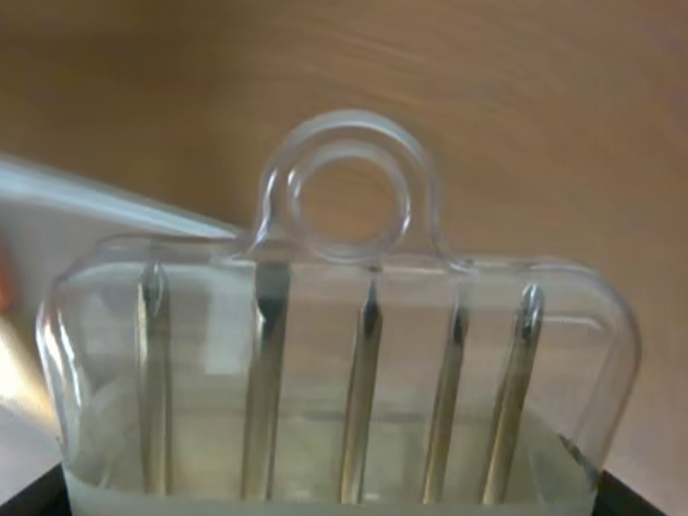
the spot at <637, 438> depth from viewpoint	320 millimetres
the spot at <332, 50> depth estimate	308 millimetres
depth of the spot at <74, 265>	310 millimetres
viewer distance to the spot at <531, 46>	308 millimetres
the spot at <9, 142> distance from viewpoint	312 millimetres
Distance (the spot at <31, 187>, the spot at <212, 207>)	109 millimetres
